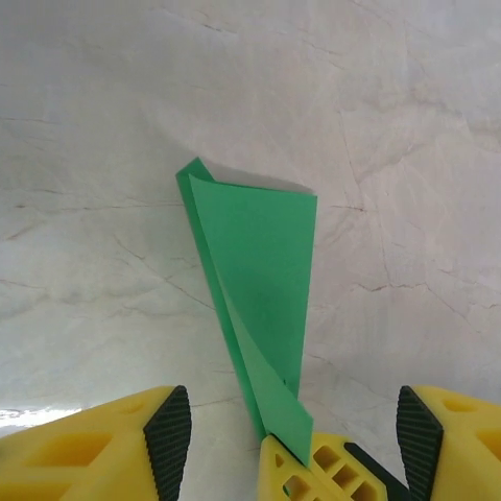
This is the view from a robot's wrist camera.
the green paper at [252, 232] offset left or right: left by 1.9 cm
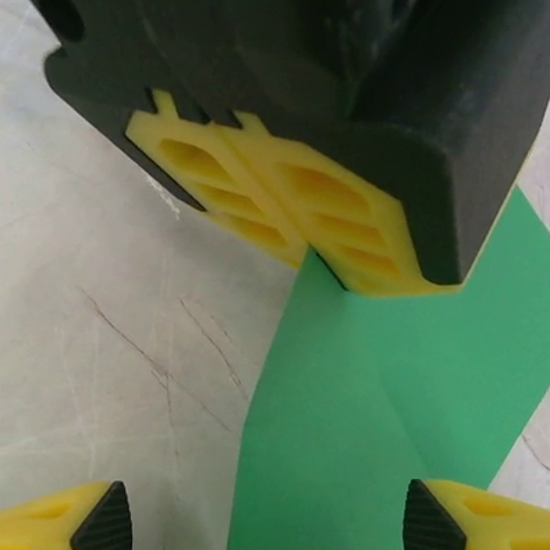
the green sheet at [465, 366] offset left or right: right by 5.6 cm
